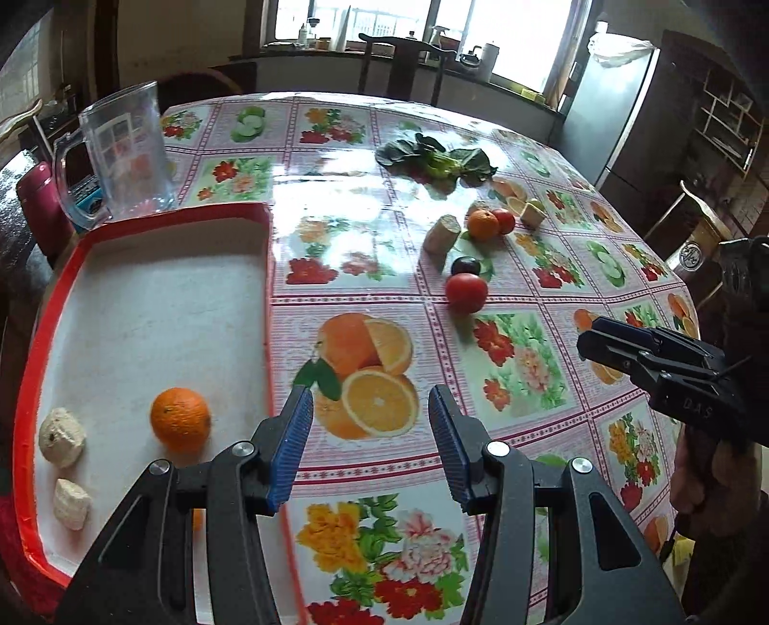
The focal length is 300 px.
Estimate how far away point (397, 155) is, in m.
0.360
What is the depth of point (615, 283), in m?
0.300
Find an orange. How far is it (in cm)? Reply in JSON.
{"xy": [180, 417], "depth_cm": 12.2}
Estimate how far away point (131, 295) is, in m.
0.187
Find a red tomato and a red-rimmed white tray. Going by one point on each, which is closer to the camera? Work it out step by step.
Red tomato: pixel (465, 289), depth ≈ 21.4 cm
Red-rimmed white tray: pixel (158, 302), depth ≈ 18.9 cm
Comparison: 18.9 < 21.4
Answer: red-rimmed white tray
